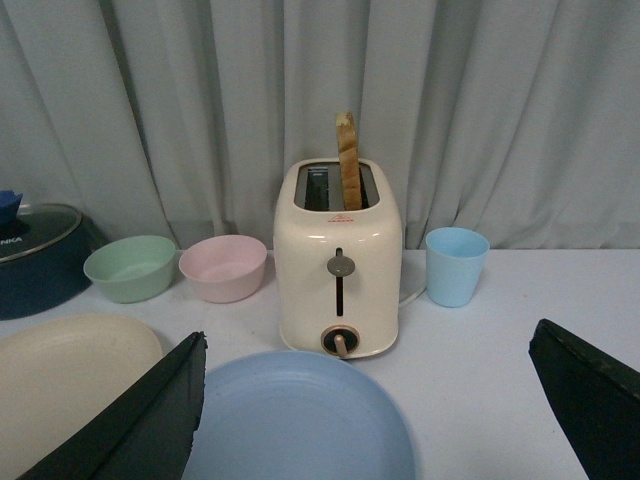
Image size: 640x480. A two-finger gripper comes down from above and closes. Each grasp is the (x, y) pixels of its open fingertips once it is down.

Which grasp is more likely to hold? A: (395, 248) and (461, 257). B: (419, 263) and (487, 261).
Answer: B

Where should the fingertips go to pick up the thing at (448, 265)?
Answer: [[417, 254], [491, 268]]

